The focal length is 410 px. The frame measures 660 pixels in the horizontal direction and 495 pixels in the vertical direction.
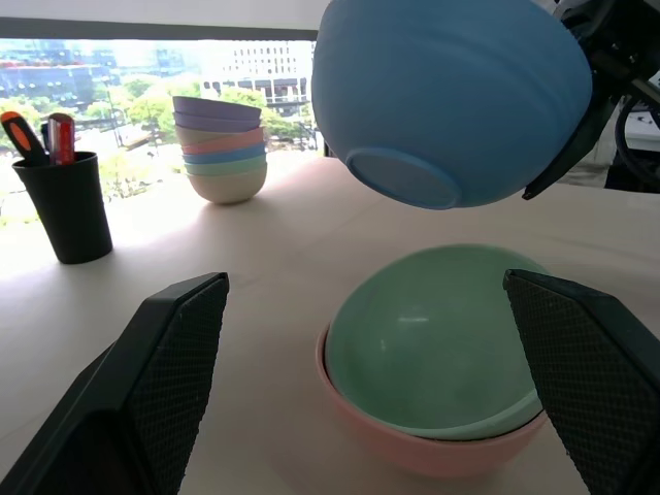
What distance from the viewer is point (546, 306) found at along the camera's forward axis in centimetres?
8.5

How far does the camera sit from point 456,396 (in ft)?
0.793

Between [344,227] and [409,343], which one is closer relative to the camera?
[409,343]

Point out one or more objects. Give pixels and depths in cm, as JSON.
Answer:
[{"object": "pink bowl", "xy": [413, 454], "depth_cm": 17.5}]

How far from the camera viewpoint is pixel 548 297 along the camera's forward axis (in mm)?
84

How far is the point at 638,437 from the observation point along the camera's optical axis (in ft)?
0.199

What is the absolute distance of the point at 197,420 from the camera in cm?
8.1

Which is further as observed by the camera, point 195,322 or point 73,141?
point 73,141

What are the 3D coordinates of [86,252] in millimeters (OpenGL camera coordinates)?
(-285, -1, -479)

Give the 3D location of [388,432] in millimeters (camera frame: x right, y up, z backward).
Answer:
(24, -77, -176)

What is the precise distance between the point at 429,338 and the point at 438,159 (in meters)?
0.121

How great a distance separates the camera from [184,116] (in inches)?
22.51

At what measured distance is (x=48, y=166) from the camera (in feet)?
1.389

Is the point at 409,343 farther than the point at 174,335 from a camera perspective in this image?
Yes

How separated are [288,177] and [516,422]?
2.114 ft

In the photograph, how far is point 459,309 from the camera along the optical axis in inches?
10.15

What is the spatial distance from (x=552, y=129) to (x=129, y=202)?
25.32 inches
